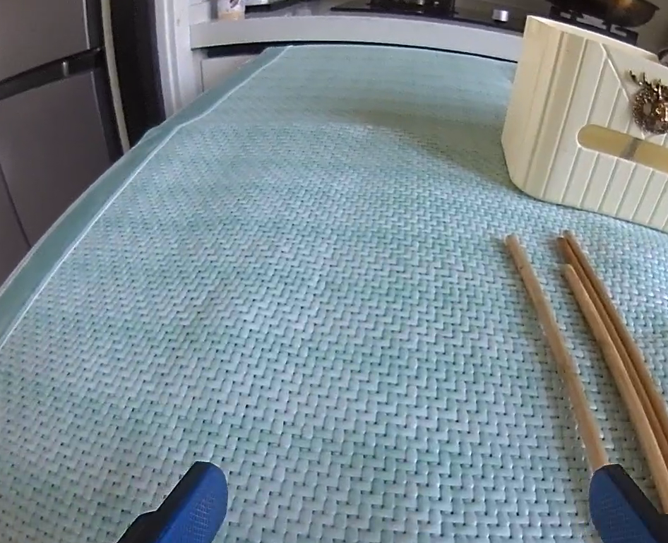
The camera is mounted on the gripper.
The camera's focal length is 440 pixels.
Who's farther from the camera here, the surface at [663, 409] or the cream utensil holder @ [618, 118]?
cream utensil holder @ [618, 118]

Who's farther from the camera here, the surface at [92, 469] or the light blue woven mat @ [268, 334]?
light blue woven mat @ [268, 334]

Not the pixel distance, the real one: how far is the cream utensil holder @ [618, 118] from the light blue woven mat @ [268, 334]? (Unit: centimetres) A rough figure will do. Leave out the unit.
25

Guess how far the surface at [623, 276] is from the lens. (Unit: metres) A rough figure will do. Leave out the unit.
0.22

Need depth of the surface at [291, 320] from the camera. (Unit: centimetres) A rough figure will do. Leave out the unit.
20

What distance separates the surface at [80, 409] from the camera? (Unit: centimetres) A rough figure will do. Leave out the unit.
16

